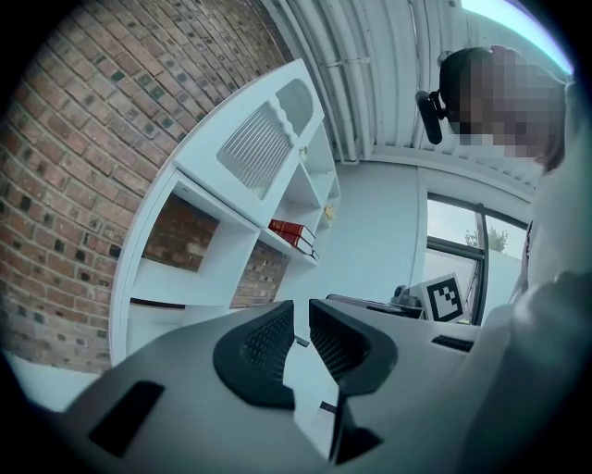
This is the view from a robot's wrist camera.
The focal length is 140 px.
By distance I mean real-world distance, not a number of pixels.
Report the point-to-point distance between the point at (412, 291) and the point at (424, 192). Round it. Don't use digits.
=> One hundred sixty centimetres.
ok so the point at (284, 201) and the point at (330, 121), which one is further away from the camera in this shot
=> The point at (330, 121).
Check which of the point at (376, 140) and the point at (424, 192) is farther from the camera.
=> The point at (376, 140).
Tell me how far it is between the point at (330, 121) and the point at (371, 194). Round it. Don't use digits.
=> Eighty-five centimetres.
